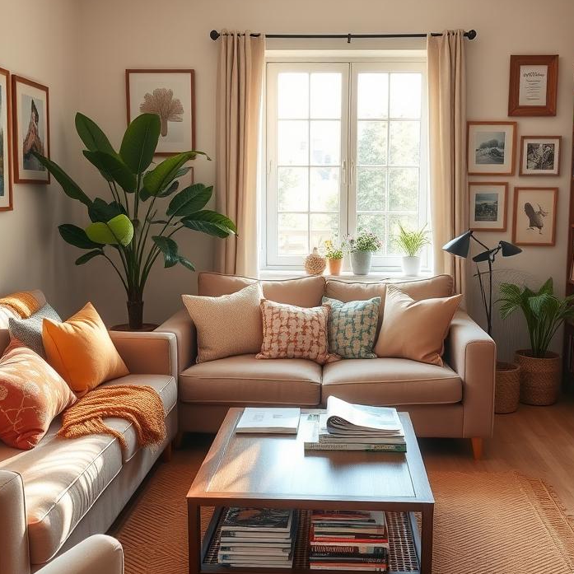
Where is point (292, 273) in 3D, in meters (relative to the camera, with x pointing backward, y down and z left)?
(-4.91, -0.10, -0.04)

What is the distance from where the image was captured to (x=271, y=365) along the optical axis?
3788 millimetres

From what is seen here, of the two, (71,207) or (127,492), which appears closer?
(127,492)

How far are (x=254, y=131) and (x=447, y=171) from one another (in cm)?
129

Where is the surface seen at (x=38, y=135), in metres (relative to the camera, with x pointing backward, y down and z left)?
(-4.13, -0.89, 1.46)

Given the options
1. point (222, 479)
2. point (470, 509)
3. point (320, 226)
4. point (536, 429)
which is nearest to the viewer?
point (222, 479)

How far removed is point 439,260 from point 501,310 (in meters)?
0.52

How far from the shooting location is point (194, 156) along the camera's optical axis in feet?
13.8

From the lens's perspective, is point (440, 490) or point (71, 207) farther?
point (71, 207)

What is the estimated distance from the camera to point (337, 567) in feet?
8.12

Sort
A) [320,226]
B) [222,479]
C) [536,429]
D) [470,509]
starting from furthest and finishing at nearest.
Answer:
[320,226] > [536,429] > [470,509] > [222,479]

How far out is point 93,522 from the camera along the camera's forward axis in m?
2.54

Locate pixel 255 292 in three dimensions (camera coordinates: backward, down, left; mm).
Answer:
(-4162, 33, 184)

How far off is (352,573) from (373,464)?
15.3 inches

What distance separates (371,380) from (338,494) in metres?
1.27

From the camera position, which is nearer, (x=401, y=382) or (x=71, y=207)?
(x=401, y=382)

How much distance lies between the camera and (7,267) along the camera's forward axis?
3.81m

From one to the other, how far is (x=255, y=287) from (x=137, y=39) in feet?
6.25

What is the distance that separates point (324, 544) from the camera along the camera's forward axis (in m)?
2.50

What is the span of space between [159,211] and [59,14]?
4.52 feet

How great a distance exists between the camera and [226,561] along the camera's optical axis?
2500 millimetres

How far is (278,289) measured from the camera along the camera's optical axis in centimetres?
430

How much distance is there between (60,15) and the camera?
14.4ft
